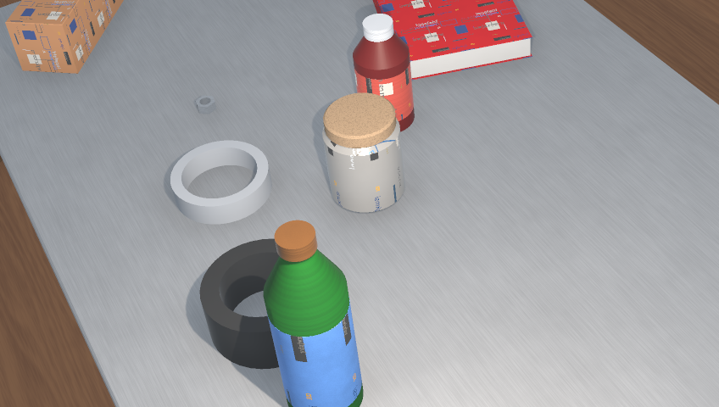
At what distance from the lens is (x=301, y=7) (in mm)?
1404

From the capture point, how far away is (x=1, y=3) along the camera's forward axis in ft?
9.503

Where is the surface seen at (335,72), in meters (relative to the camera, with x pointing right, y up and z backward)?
(-0.027, 0.146, -1.302)

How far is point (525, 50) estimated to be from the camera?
4.209 feet

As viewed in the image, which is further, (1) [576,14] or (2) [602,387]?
(1) [576,14]

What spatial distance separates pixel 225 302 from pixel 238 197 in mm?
134

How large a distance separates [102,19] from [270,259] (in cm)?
50.1

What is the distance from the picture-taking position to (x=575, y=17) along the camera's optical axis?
4.378 ft

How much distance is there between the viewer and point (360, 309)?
104.1 centimetres

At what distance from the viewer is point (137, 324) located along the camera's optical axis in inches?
41.51

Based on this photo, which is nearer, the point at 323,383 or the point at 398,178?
the point at 323,383

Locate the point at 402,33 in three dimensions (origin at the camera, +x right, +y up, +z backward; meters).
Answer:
(0.047, 0.189, -1.299)

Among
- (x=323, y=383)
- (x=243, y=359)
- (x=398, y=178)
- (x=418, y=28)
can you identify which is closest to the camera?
(x=323, y=383)

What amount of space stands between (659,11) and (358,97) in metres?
1.671

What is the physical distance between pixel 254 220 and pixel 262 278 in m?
0.096

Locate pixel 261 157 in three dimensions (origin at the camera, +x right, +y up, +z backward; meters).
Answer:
(-0.098, 0.046, -1.170)

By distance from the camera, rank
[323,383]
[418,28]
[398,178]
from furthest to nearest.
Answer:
1. [418,28]
2. [398,178]
3. [323,383]

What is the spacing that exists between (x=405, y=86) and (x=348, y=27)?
208mm

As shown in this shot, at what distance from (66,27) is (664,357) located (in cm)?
74.8

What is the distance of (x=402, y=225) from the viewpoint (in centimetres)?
111.4

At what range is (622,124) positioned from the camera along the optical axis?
1.190m

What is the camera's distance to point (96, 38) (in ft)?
4.548
